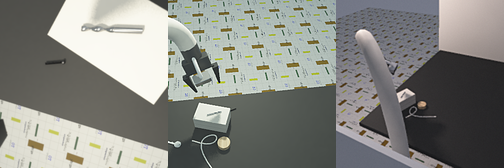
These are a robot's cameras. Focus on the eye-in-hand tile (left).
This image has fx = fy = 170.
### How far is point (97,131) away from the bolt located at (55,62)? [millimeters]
911

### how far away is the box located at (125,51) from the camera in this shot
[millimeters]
179

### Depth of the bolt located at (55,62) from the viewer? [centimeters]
27.1

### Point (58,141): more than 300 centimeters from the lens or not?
nope

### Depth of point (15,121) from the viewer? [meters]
1.252

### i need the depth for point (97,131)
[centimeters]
110.4

